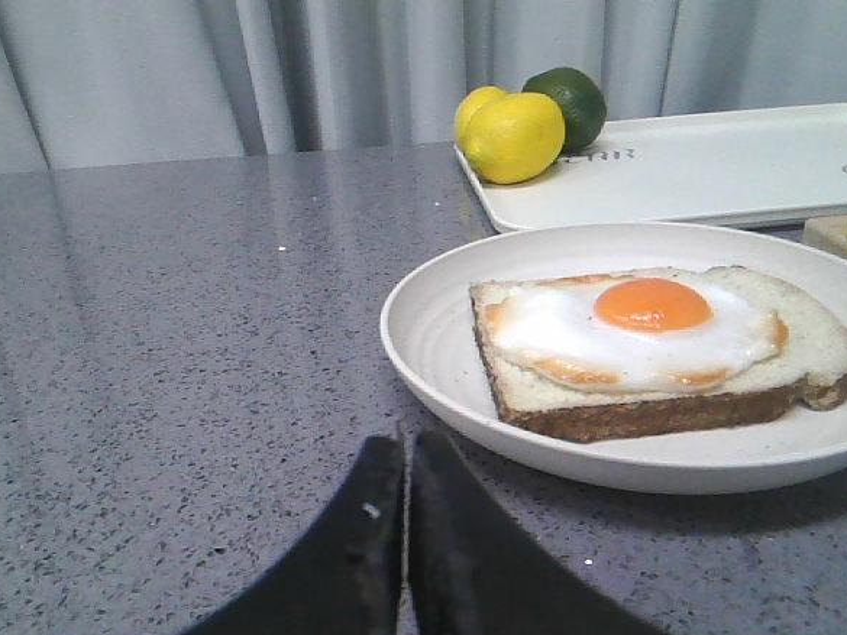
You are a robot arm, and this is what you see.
Horizontally in the frame, is the hand to the right or left of the egg?
Answer:
Left.
Left or right in the image: which way should the bread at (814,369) be moved to line up with the gripper?
Answer:
Left.
